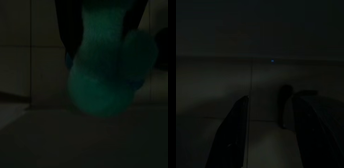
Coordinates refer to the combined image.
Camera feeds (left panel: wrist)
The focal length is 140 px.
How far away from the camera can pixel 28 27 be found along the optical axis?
2.069 feet

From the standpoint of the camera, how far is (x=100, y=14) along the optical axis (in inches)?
2.68

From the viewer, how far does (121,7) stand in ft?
0.22

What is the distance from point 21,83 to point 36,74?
0.08 metres

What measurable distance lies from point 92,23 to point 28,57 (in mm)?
623

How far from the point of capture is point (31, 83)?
639 mm

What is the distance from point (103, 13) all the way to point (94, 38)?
0.47 inches

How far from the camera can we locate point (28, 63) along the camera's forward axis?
24.77 inches

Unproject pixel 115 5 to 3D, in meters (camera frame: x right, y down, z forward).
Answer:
(0.015, -0.038, 0.068)

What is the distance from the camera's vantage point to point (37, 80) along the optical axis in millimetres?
641

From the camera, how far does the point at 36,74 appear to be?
25.17 inches

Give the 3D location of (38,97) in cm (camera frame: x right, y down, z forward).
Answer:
(-21.4, 6.2, 64.6)

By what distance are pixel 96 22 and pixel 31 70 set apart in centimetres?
62.1

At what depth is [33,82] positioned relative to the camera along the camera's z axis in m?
0.64

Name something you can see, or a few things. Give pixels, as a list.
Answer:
- fuzzy teal keychain (104, 73)
